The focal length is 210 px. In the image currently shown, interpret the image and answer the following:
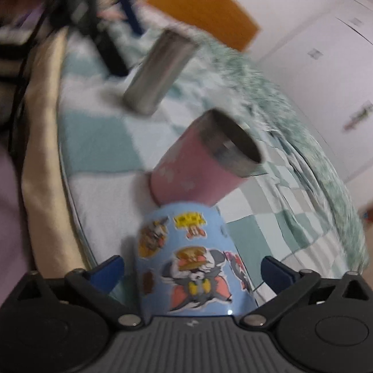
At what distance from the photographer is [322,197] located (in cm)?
80.5

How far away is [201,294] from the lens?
0.085 m

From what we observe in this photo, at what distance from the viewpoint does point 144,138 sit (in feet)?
0.965

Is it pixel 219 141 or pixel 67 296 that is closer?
pixel 67 296

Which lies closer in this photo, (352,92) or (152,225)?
(152,225)

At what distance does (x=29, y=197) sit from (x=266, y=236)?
36.9cm

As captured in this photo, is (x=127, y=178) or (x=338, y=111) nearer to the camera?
(x=127, y=178)

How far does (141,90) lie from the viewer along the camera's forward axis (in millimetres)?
303

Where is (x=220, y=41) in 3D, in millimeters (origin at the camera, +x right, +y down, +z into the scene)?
(317, -1444, 1724)

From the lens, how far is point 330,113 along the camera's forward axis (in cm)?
173.3

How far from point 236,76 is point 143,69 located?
1.054 meters

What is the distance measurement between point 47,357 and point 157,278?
0.072 m

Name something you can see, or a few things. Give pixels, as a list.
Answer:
- blue cup (190, 264)

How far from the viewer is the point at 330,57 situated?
165.0 cm

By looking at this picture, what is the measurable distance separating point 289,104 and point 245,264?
124.4cm

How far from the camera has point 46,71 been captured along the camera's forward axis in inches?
9.66

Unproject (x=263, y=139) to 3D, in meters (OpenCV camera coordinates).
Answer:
(0.290, -0.185, 0.768)

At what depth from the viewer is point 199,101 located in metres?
0.539
